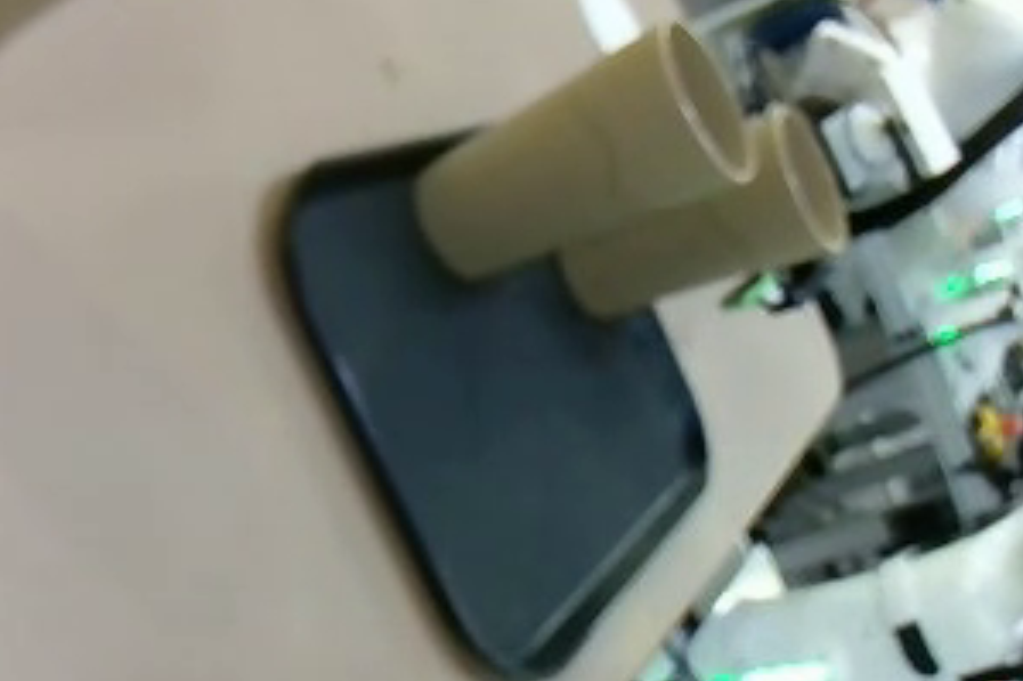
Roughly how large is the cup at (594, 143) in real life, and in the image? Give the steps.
Real size ~ 16.9 cm
Edges: (419, 208), (730, 94)
Apparent size = sqrt((730 - 419)**2 + (208 - 94)**2) = 331 px
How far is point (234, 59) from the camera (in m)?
0.549
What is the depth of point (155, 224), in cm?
47.7
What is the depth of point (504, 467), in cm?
63.0
